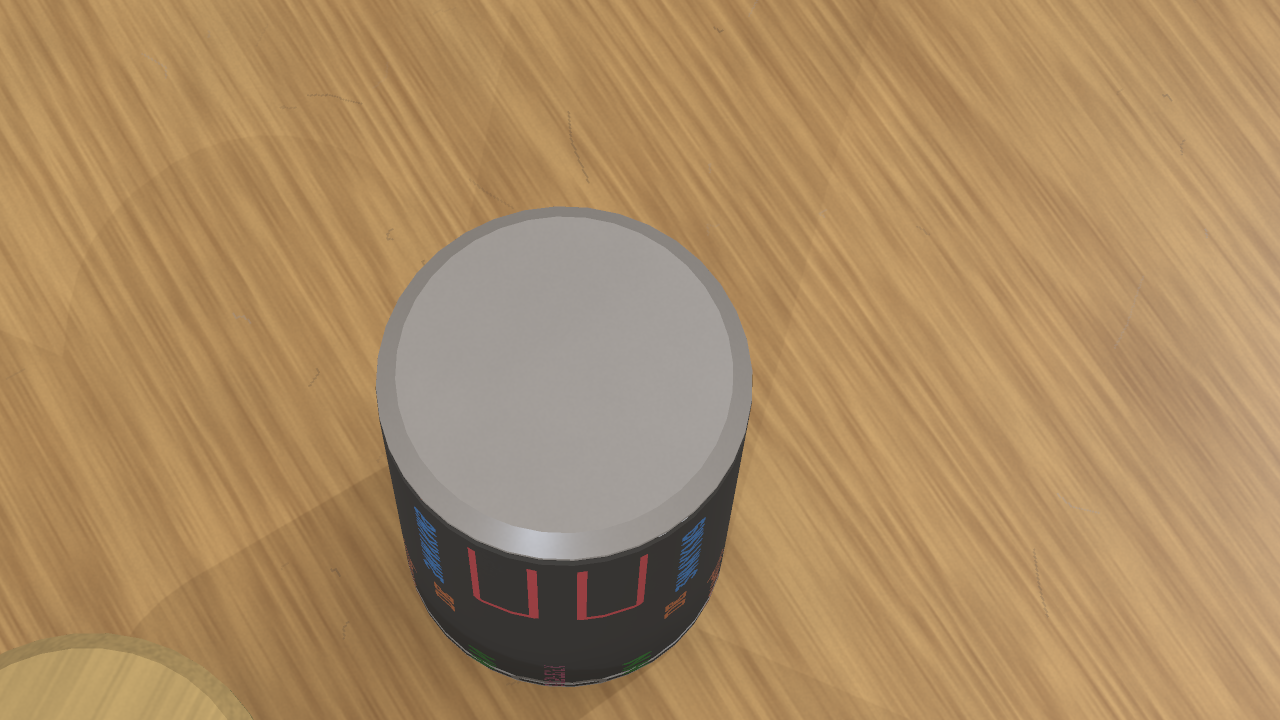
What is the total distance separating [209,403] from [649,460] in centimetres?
15.8

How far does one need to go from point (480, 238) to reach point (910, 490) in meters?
0.148

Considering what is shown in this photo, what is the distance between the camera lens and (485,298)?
0.521 metres

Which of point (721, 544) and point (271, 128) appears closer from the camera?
point (721, 544)

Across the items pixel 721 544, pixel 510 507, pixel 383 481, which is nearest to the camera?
pixel 510 507

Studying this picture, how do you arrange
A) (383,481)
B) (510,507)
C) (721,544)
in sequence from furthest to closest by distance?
(383,481), (721,544), (510,507)

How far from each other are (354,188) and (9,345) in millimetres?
91

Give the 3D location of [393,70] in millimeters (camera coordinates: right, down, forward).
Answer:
(-62, -72, 661)

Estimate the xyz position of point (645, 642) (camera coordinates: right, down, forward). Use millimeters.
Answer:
(1, 62, 583)

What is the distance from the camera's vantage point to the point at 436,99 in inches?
25.91

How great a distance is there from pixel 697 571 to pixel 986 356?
4.49 inches

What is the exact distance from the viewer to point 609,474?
0.508 metres

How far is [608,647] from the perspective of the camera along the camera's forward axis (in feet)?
1.881

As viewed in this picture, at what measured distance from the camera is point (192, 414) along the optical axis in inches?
24.69

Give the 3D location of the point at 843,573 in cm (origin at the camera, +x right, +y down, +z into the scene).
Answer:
(4.7, 5.0, 61.7)

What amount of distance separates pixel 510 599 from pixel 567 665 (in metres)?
0.050

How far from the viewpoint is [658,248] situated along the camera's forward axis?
52.6 centimetres

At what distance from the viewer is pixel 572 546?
505mm

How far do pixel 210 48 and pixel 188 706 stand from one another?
224 mm

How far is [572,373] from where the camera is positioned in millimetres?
516

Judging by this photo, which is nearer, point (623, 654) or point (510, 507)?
point (510, 507)

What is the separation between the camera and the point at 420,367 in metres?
0.515

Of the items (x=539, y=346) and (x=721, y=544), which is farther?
(x=721, y=544)
